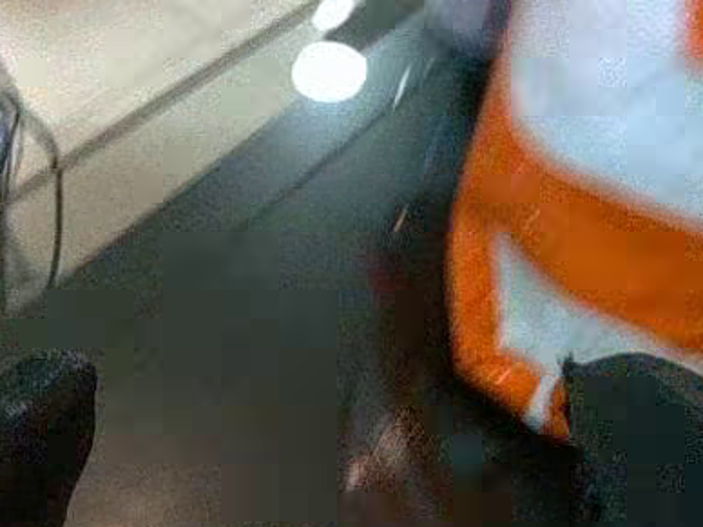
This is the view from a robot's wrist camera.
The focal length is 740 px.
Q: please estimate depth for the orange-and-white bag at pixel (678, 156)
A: 16.0 centimetres
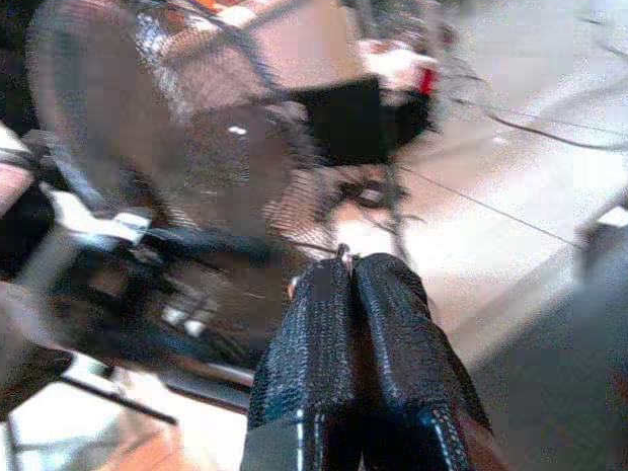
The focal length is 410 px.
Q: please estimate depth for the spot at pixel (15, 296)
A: 17.6 centimetres
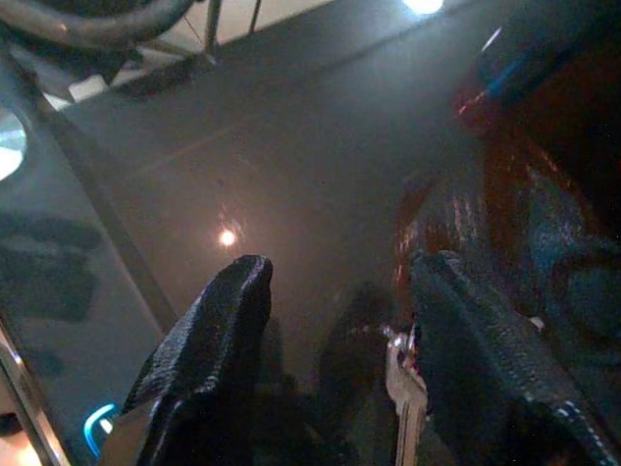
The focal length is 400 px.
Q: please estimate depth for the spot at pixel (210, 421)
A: 6.3 centimetres
